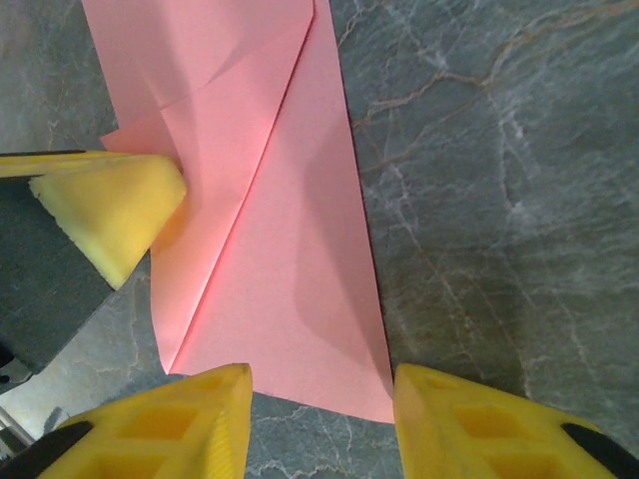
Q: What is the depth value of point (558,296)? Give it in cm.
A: 6.9 centimetres
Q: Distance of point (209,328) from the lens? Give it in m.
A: 0.139 metres
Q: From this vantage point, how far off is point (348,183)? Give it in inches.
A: 3.6 inches
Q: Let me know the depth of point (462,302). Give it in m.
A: 0.080 metres
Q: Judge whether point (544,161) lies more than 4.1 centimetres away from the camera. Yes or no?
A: Yes
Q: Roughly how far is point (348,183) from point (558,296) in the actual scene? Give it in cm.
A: 4.8 centimetres
